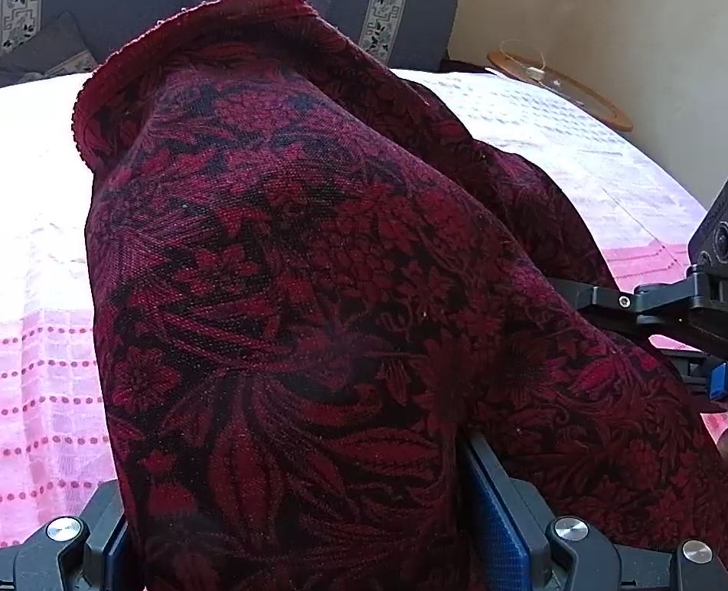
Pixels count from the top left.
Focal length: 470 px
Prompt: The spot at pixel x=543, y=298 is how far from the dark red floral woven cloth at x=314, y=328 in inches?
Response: approximately 3.2 inches

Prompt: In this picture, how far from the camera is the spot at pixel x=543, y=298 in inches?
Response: approximately 5.4 inches

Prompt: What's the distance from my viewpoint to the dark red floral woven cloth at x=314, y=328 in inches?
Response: approximately 3.5 inches

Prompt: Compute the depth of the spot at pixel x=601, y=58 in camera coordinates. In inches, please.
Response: approximately 63.3 inches

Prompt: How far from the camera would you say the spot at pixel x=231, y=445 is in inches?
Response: approximately 3.1 inches

